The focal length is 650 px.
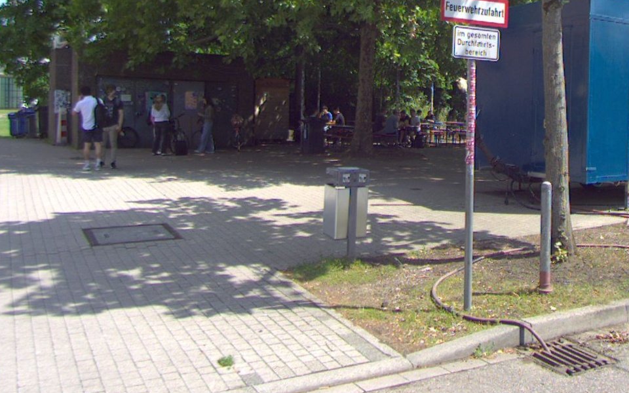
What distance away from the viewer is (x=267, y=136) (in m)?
24.5

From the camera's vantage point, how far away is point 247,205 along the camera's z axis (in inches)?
352

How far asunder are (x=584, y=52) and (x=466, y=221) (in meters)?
2.85

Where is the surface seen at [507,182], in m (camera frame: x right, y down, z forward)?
(3.25, -0.22, 10.60)

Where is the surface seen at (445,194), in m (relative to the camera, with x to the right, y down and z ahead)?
(2.04, -0.02, 9.89)

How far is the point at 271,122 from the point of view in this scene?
2442cm

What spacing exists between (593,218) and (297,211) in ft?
12.5

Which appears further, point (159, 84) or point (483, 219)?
point (159, 84)

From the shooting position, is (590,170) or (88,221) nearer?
(88,221)

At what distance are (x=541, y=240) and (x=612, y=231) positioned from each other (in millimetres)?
2660

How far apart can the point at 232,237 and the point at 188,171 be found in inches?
209

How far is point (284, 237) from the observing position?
726 centimetres

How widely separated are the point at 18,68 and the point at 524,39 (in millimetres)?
28909

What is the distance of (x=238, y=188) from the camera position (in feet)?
33.8

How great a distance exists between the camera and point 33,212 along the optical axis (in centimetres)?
839

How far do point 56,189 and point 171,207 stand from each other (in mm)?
2377

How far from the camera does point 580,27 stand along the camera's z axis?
27.5 feet

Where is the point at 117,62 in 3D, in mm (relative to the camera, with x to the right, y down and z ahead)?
(-6289, -4201, 21525)

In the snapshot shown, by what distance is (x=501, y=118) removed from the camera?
998cm

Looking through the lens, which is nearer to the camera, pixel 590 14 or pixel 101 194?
pixel 590 14

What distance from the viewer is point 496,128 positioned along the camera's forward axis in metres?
10.2

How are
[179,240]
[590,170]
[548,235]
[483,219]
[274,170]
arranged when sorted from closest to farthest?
[548,235], [179,240], [483,219], [590,170], [274,170]

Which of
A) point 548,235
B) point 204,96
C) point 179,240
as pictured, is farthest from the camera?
point 204,96
